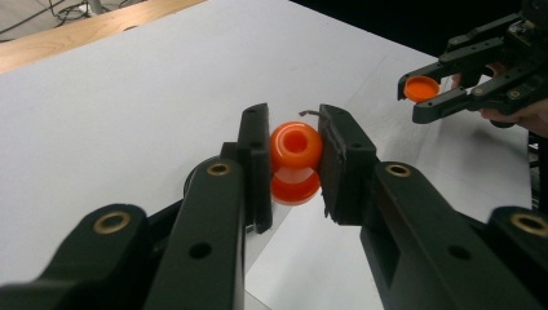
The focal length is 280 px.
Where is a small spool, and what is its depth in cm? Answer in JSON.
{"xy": [295, 138], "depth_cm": 10.2}
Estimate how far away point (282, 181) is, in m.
0.105
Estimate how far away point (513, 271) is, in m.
0.055
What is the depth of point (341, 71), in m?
0.374
